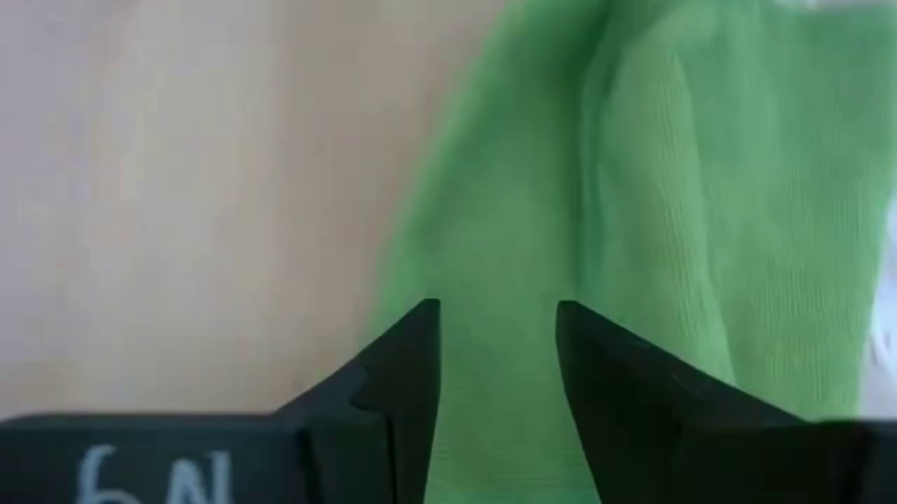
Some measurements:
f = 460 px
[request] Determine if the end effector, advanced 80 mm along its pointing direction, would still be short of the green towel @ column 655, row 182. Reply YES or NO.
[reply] NO
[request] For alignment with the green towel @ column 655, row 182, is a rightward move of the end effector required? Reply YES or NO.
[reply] YES
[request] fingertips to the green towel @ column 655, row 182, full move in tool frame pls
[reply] right: 53 mm, up: 26 mm and forward: 43 mm
